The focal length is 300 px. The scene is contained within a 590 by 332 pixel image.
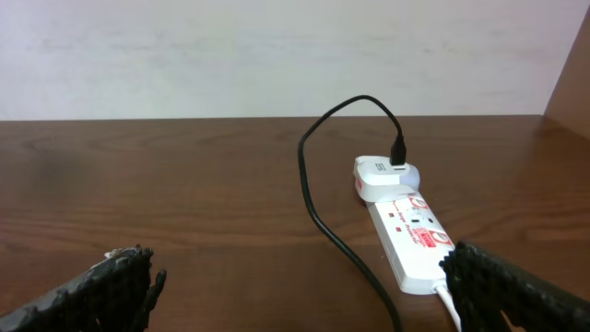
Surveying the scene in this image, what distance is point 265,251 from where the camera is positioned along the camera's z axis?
0.31 meters

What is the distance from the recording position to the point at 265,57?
551 mm

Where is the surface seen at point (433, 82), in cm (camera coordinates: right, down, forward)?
(28.0, -16.3, 59.0)

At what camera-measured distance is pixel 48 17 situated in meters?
0.50

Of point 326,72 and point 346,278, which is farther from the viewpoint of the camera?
point 326,72

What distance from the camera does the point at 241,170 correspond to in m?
0.44

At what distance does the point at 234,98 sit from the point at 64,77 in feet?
1.03

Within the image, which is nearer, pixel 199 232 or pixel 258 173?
pixel 199 232

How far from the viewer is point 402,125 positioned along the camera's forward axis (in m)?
0.58

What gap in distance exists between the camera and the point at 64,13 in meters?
0.50

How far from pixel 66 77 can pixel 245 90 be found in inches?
13.10

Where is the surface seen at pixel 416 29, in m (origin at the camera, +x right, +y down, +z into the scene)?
(0.225, -0.244, 0.539)

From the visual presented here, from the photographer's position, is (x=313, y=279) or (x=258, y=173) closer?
(x=313, y=279)

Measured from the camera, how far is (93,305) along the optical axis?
0.07 meters

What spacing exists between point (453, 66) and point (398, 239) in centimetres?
43.7

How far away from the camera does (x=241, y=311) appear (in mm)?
253

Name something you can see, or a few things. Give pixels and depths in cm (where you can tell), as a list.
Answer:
- white plug (383, 175): 33.6 cm
- socket (410, 234): 29.7 cm
- charger cable (302, 166)

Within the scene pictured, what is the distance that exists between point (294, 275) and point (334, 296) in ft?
0.14
